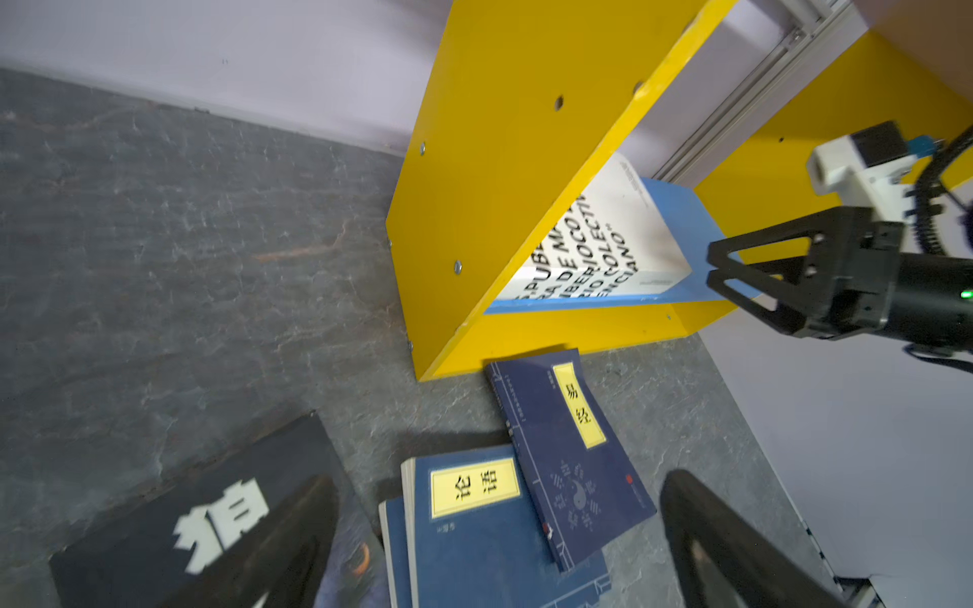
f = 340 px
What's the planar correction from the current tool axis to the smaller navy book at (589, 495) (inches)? Right: 3.9 inches, then down: 9.0 inches.
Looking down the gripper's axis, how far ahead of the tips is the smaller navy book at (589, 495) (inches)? 6.4 inches.
